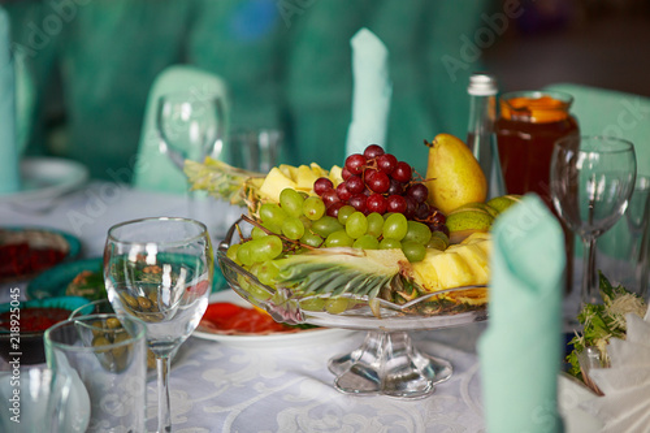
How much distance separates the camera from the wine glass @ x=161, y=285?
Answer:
In this image, the depth of the wine glass @ x=161, y=285 is roughly 1.13 m.
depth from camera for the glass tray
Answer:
The glass tray sits 1.18 m from the camera.
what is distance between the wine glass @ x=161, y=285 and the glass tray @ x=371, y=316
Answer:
The estimated distance from the glass tray @ x=371, y=316 to the wine glass @ x=161, y=285 is 0.22 m.
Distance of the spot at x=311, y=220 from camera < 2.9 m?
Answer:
Yes
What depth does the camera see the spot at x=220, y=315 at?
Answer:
The photo places the spot at x=220, y=315 at a depth of 1.44 m.
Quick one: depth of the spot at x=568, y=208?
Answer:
The photo places the spot at x=568, y=208 at a depth of 1.42 m.
